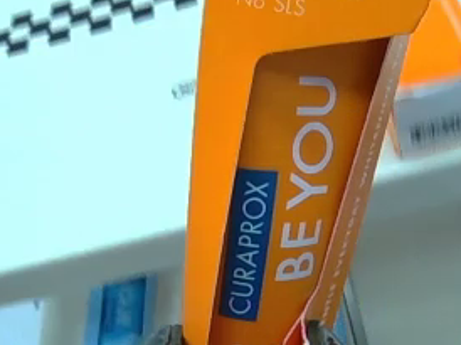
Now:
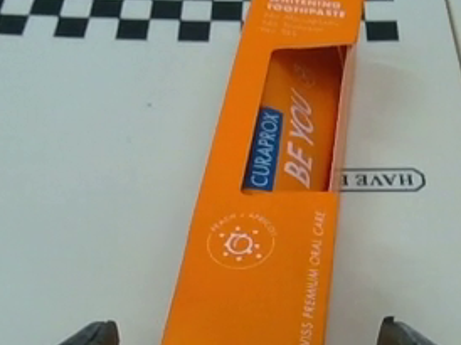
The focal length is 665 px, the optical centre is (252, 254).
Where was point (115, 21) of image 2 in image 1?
[47, 34]
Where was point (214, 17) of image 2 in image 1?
[114, 11]
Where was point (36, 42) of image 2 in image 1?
out of view
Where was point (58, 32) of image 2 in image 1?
[10, 52]
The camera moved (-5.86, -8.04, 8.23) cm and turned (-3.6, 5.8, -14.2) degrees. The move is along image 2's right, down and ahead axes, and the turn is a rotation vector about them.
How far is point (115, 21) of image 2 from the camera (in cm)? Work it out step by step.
In image 1: (47, 34)
Lens distortion: small
Corrected for the turn = (47, 34) rotated by (3.6, -5.8, 14.2) degrees = (35, -77)
Shift in y = -77 - 21 = -98 px
Pixels from centre = -77 - 254 = -331 px
Depth = (focal length * move down - pixels from centre * move ahead) / shift = (665 * (-8.04) - (-331) * 8.23) / (-98) = (-5346.6 - (-2724.13)) / (-98) = -2622.47 / (-98) = 26.8 cm
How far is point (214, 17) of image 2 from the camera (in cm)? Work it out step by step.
In image 1: (114, 11)
Lens distortion: small
Corrected for the turn = (114, 11) rotated by (3.6, -5.8, 14.2) degrees = (111, -80)
Shift in x = 111 - 214 = -103 px
Pixels from centre = 111 - 252 = -141 px
Depth = (focal length * move right - pixels from centre * move ahead) / shift = (665 * (-5.86) - (-141) * 8.23) / (-103) = (-3896.9 - (-1160.43)) / (-103) = -2736.47 / (-103) = 26.6 cm
